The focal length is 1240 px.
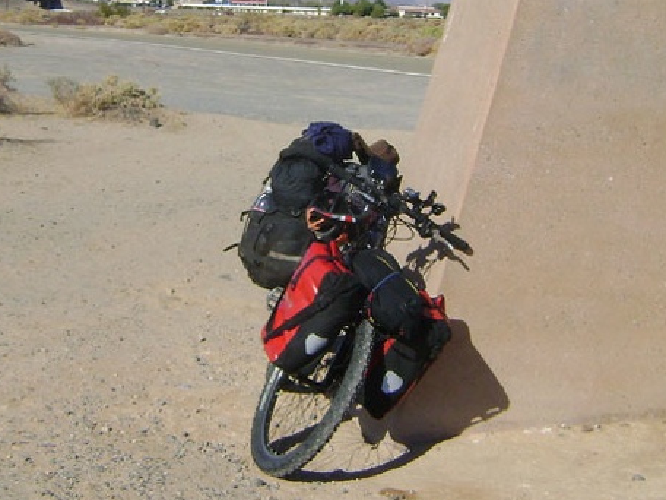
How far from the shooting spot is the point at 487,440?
5406mm

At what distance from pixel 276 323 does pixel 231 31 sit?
5534cm

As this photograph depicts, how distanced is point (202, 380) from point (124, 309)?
135 cm

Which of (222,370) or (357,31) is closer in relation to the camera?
(222,370)

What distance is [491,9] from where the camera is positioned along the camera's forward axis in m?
5.51

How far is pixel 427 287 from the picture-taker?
215 inches

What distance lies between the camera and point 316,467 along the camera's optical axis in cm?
521

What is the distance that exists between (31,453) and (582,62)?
2838 mm

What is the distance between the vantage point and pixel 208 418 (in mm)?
5715

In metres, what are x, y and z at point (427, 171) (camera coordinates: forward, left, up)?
(5.91, -0.45, 0.37)

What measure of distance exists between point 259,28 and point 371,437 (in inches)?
2343

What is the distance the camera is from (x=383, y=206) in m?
5.13

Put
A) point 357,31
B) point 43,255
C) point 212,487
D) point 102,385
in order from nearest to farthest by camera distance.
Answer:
point 212,487 < point 102,385 < point 43,255 < point 357,31

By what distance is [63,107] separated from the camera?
57.0 feet

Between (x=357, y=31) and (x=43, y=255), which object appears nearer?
(x=43, y=255)

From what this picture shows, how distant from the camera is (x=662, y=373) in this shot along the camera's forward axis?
18.5ft

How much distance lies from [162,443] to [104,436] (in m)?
0.25

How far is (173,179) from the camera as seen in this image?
12.2m

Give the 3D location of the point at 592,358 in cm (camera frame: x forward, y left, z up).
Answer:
(553, -116, -48)

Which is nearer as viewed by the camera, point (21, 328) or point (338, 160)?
point (338, 160)

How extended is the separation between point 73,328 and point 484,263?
2636 millimetres

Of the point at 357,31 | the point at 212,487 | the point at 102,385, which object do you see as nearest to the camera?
the point at 212,487

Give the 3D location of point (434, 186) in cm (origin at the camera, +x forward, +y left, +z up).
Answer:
(575, -47, 30)
